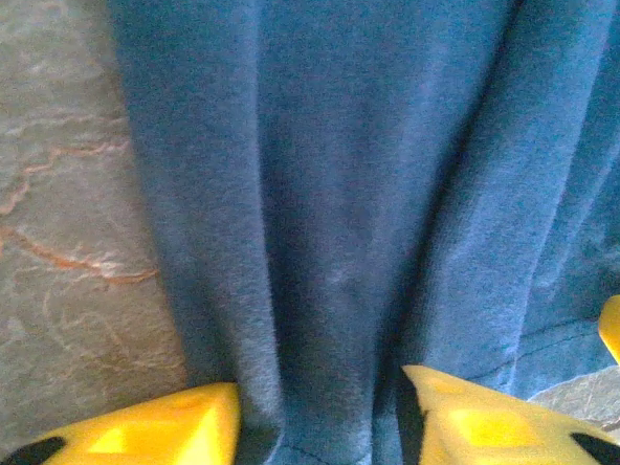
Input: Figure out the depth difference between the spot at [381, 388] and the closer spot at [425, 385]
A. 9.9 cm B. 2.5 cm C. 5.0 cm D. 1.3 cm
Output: B.
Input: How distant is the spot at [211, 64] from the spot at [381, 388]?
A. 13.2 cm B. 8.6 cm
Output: B.
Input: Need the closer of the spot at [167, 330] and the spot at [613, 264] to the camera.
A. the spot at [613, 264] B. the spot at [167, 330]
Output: B.
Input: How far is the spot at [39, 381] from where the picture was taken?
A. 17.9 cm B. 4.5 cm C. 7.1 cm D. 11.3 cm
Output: C.
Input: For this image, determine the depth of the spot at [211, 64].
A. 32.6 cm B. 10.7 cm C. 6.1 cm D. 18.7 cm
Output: C.
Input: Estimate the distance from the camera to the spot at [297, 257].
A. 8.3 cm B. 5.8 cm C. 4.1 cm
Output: A.
